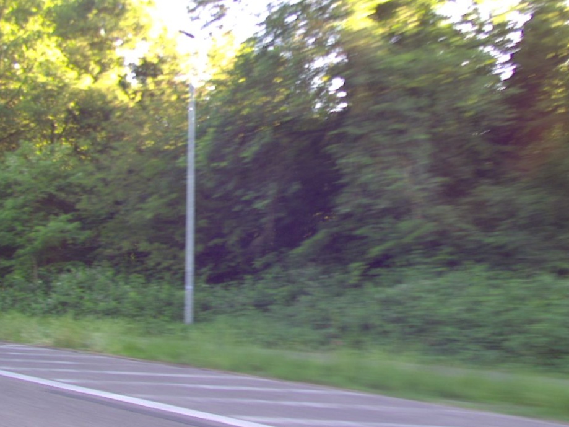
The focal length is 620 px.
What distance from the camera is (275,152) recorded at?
777 inches

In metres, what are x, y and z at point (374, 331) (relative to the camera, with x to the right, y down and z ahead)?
(2.03, 2.58, 13.90)

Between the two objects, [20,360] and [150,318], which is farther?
[150,318]

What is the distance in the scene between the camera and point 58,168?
1031 inches

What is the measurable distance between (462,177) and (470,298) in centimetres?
590

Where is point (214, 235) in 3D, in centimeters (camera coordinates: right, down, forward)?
(-280, 85, 2451)

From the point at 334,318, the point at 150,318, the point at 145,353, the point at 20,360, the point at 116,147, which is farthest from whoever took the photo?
the point at 116,147

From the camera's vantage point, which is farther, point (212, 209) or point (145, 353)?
point (212, 209)

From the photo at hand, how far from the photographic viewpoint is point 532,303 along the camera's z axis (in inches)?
517

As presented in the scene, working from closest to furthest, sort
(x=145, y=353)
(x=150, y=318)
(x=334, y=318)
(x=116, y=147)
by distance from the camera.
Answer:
(x=145, y=353) → (x=334, y=318) → (x=150, y=318) → (x=116, y=147)

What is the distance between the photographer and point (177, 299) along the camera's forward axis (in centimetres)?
1900

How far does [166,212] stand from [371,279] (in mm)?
7062

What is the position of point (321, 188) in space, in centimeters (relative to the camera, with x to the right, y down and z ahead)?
(132, -88, 2305)

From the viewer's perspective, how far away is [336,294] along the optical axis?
55.3 feet

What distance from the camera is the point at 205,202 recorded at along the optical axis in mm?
27412

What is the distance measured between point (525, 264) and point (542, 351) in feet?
17.7

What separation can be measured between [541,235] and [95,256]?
1705 cm

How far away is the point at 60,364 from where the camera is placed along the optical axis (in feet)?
36.7

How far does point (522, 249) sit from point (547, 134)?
419 inches

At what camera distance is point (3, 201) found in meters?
27.6

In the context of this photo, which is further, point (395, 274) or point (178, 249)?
point (178, 249)

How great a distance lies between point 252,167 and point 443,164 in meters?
6.11

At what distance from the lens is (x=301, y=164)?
21.0 m
